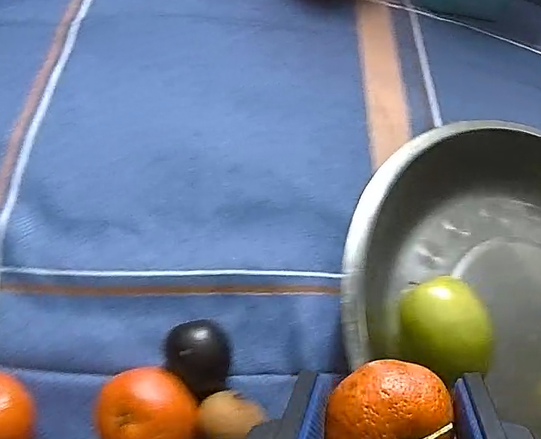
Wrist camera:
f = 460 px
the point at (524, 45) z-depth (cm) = 33.9
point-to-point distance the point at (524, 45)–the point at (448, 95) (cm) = 13.7
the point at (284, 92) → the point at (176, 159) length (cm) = 7.5
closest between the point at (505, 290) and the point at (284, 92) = point at (505, 290)
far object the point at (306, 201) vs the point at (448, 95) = point at (448, 95)
